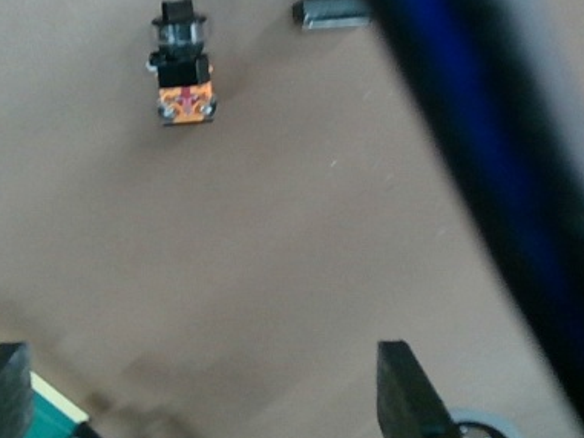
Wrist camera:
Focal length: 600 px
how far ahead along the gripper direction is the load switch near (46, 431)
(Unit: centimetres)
24.9
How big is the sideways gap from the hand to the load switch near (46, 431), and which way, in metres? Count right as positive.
-0.130
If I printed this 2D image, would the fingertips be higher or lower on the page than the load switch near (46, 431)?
higher
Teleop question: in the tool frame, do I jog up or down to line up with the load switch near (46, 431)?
down
